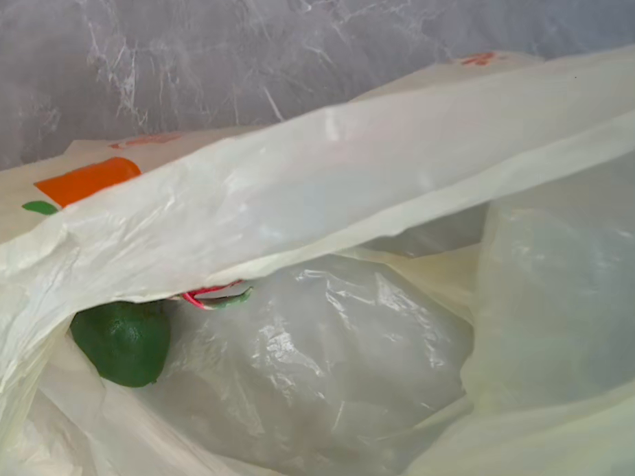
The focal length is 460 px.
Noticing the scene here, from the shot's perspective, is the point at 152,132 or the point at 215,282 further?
the point at 152,132

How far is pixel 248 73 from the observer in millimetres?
362

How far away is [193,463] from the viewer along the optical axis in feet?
0.883

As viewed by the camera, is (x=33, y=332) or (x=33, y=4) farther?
(x=33, y=4)

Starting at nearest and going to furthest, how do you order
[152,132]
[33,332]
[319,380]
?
[33,332]
[319,380]
[152,132]

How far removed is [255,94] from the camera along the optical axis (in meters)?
0.359

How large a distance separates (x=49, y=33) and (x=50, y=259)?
361mm

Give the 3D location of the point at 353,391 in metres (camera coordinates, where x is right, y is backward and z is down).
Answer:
(0.020, -0.324, 0.095)

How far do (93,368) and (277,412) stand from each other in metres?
0.128

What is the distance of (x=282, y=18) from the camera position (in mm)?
369

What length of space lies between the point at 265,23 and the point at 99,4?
147 millimetres

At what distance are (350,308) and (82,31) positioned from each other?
1.011ft

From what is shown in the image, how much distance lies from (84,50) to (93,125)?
66 millimetres

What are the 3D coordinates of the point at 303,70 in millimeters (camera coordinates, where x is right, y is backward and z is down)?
(-14, -363, -118)

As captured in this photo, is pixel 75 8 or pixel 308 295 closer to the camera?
pixel 308 295

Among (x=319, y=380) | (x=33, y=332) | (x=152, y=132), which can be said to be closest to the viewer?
(x=33, y=332)

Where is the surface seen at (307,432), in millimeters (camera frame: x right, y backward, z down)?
(-9, -316, 121)

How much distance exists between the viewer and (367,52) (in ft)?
1.201

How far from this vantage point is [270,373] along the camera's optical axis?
323mm

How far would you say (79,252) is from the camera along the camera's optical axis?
0.102 m

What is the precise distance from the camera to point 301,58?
1.195ft

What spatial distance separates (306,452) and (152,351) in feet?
0.393

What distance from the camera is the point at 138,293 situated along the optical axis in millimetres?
112
